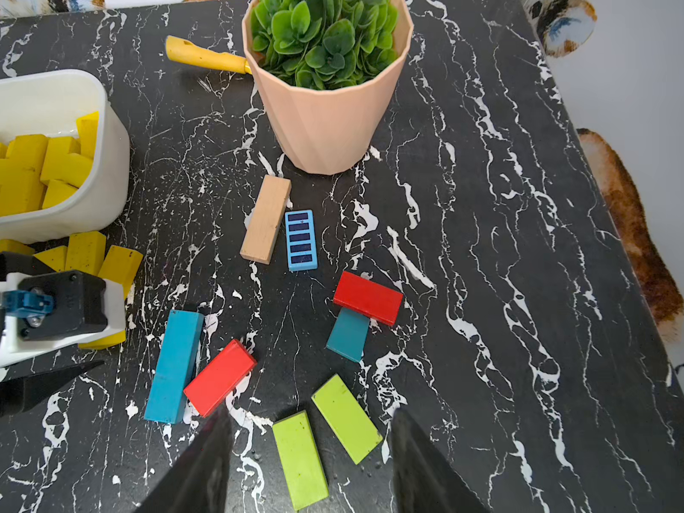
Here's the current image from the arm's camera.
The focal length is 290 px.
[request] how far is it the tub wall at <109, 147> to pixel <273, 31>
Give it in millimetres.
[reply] The distance is about 201 millimetres.
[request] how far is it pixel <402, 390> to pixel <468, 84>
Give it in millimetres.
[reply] The distance is about 352 millimetres.
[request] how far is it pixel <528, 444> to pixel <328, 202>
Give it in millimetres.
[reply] The distance is about 276 millimetres.
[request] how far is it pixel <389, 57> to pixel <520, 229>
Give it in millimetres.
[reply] The distance is about 210 millimetres.
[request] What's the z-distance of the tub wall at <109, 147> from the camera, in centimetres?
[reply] Somewhere near 27.5 centimetres.
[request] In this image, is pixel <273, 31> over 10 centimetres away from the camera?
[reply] yep
